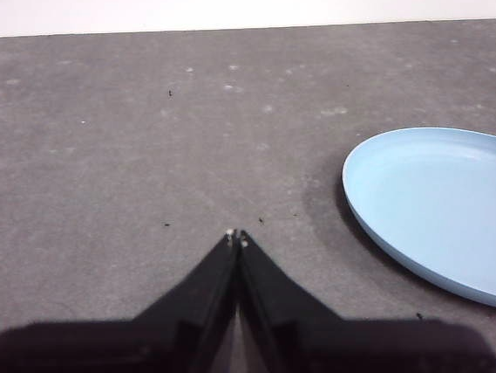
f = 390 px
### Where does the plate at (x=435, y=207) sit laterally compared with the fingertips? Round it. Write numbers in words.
Right: six inches.

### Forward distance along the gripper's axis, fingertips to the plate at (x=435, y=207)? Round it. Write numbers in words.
Seven inches.

